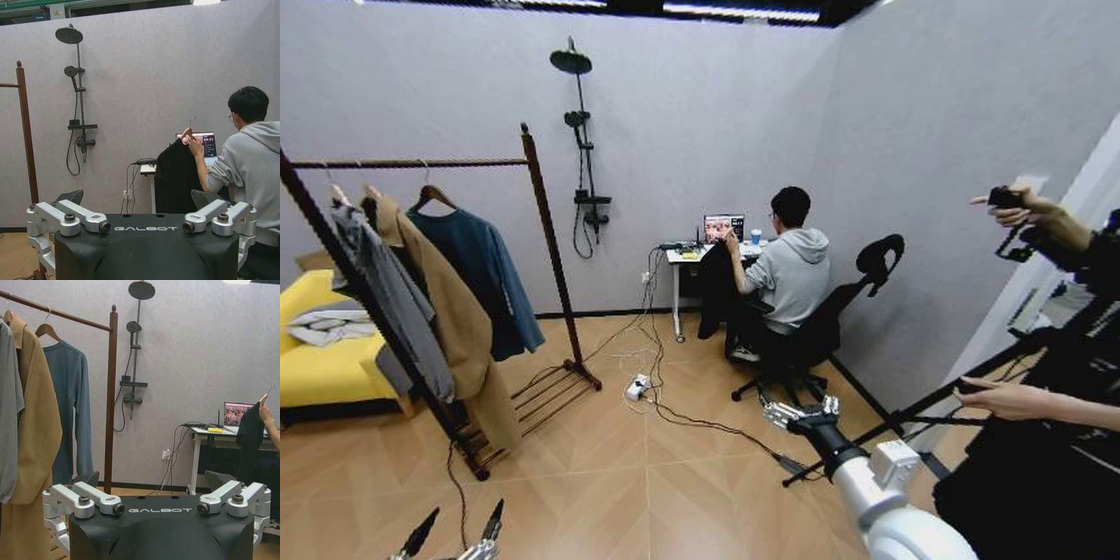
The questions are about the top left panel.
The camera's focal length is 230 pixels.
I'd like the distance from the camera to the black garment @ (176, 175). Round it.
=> Approximately 1.4 meters.
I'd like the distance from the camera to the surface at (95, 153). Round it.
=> Approximately 2.3 meters.
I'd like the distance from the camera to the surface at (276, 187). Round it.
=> Approximately 1.1 meters.
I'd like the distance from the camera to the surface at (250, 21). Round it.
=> Approximately 2.2 meters.
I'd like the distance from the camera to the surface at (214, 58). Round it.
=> Approximately 2.2 meters.
